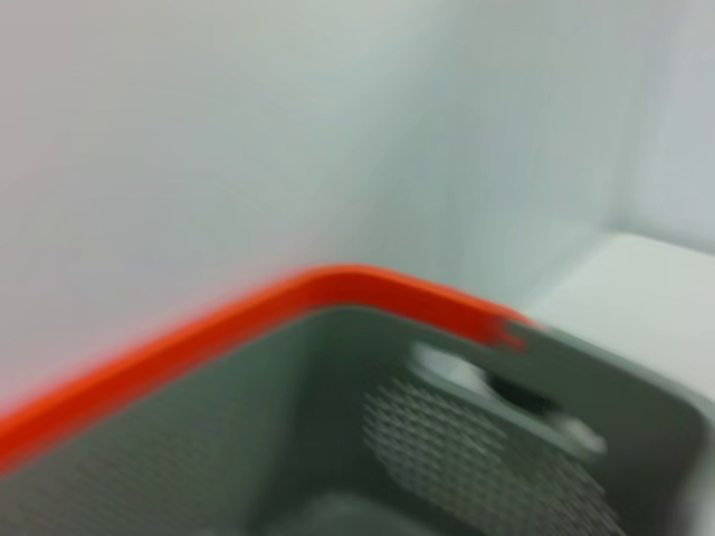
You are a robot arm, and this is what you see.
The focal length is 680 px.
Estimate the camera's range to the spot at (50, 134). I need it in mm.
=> 287 mm.
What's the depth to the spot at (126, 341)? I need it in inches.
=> 14 in.
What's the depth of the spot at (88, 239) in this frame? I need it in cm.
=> 32 cm.
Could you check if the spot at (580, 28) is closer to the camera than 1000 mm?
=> Yes.
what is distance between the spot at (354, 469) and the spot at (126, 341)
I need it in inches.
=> 8 in.
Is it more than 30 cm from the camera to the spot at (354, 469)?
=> Yes.
